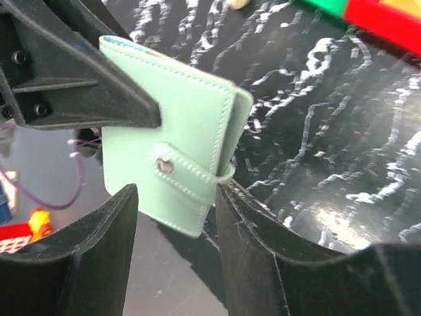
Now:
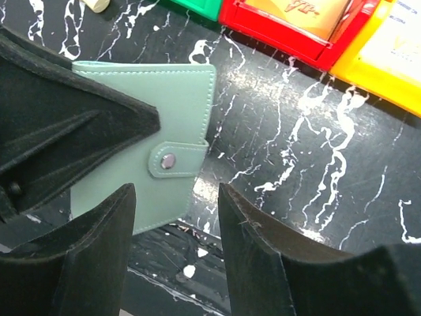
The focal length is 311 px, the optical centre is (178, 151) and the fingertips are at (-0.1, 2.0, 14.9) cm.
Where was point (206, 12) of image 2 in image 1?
[333, 10]
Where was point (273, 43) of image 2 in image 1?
[405, 45]
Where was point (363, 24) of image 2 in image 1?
out of view
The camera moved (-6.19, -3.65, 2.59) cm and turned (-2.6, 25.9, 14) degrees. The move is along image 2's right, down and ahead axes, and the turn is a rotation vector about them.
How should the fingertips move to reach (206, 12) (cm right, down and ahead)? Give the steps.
Same point in image 1: (333, 10)
Lens distortion: small
Without the rotation = (333, 10) rotated by (2.6, -25.9, -14) degrees = (147, -9)
Disparity in x = 147 - 206 = -59 px
Pixels from centre = 147 - 178 = -31 px
Depth = (focal length * move right - pixels from centre * move ahead) / disparity = (311 * (-6.19) - (-31) * 2.59) / (-59) = (-1925.09 - (-80.29)) / (-59) = -1844.8 / (-59) = 31.3 cm
Right of the camera ≈ 2.8 cm
Down from the camera ≈ -14.2 cm
Offset = (right, down, depth) - fingertips = (2.8, -14.2, 31.3) - (-0.1, 2.0, 14.9) = (2.9, -16.2, 16.4) cm
Would the fingertips close on that exact spot? no
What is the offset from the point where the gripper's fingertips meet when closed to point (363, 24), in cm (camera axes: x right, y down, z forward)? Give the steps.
Same point in image 1: out of view, so can't triangulate
Depth by eye ≈ 25.1 cm
Right of the camera ≈ 15.1 cm
Down from the camera ≈ -10.4 cm
Offset = (right, down, depth) - fingertips = (15.1, -10.4, 25.1) - (-0.1, 2.0, 14.9) = (15.2, -12.4, 10.2) cm
Would the fingertips close on that exact spot? no
